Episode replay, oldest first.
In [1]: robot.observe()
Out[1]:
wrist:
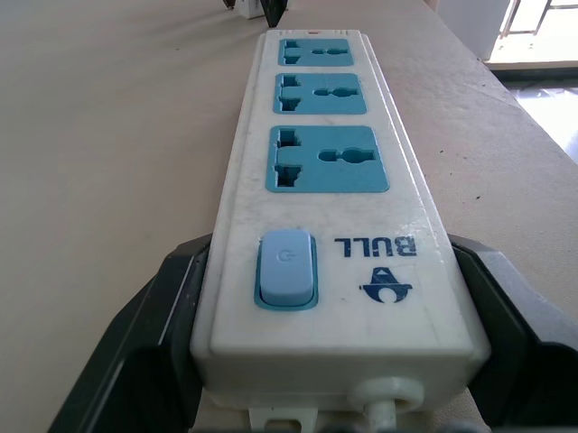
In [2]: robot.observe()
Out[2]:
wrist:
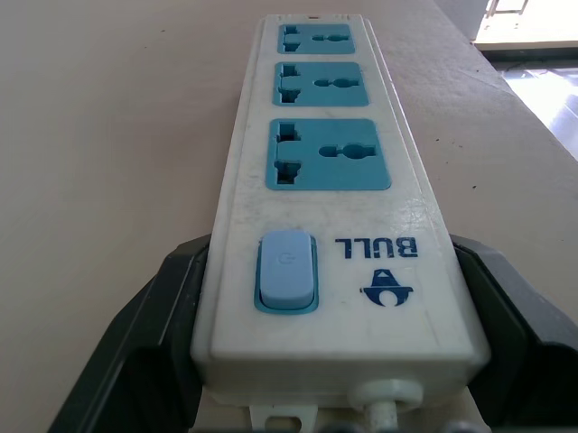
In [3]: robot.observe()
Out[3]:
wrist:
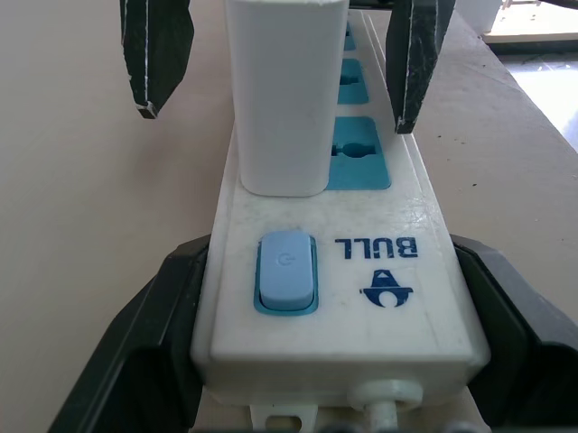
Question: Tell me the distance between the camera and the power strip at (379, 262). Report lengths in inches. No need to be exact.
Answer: approx. 3 inches

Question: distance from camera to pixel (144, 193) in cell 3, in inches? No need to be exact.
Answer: approx. 5 inches

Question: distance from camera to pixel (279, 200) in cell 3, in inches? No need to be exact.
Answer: approx. 4 inches

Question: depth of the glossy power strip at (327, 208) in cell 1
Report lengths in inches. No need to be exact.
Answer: approx. 3 inches

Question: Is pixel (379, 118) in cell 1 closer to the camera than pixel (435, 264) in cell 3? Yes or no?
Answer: no

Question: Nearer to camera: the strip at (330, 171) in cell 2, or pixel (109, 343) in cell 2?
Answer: pixel (109, 343) in cell 2

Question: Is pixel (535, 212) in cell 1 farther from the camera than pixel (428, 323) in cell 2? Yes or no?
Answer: yes

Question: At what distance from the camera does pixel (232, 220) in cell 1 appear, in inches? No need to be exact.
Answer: approx. 3 inches

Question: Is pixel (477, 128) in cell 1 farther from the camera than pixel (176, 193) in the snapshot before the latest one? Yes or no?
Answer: yes

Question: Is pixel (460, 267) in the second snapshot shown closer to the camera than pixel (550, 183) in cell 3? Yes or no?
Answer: yes

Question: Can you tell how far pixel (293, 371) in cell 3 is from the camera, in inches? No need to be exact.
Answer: approx. 3 inches

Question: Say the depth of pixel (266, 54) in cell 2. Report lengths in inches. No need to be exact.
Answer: approx. 6 inches

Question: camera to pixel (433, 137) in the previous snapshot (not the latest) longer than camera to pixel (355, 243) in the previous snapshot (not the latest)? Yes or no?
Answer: yes

